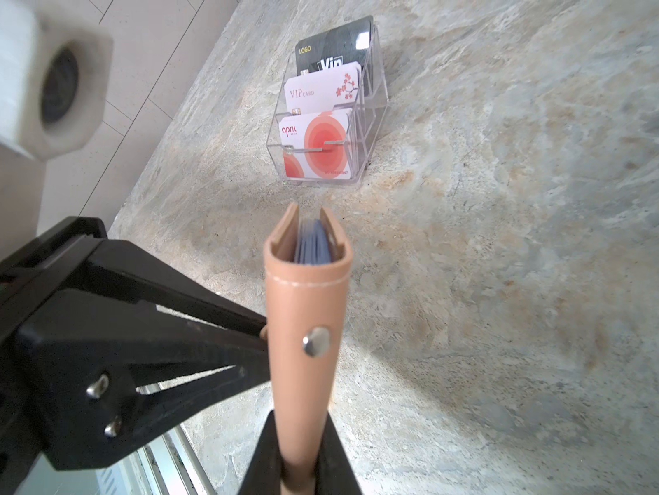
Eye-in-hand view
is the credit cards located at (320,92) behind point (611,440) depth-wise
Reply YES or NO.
YES
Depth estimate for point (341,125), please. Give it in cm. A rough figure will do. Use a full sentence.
Point (341,125) sits 27 cm from the camera.
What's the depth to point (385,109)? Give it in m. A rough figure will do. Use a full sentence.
Relative to the camera, point (385,109) sits at a depth of 0.31 m.
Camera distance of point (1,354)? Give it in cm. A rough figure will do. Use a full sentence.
Along the camera's viewing axis, point (1,354) is 6 cm out.
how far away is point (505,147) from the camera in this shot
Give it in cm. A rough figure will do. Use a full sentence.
Relative to the camera, point (505,147) sits at a depth of 24 cm.
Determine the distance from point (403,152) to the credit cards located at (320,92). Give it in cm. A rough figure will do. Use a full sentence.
The 3D distance between point (403,152) and the credit cards located at (320,92) comes to 10 cm.
